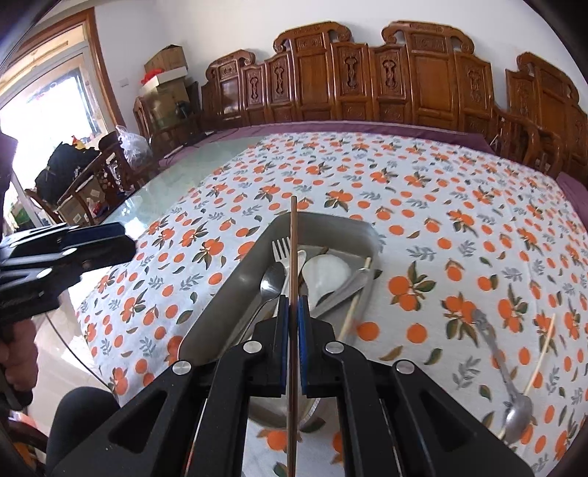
(1) How far off is the surface at (134, 231) from whoever took this picture in millimetres? A rough figure will do. Format: JSON
Solution: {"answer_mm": 453}
(2) Can you tell if the surface at (392, 124) is closer to the camera than the surface at (433, 348)? Format: JSON
Solution: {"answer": false}
(3) Please report the distance between the lens and the surface at (397, 303). I need it in millimetres. A rough figure will do. Format: JSON
Solution: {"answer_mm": 211}
(4) Identify the one closer to the camera: the surface at (446, 156) or the surface at (229, 312). Format: JSON
Solution: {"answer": "surface at (229, 312)"}
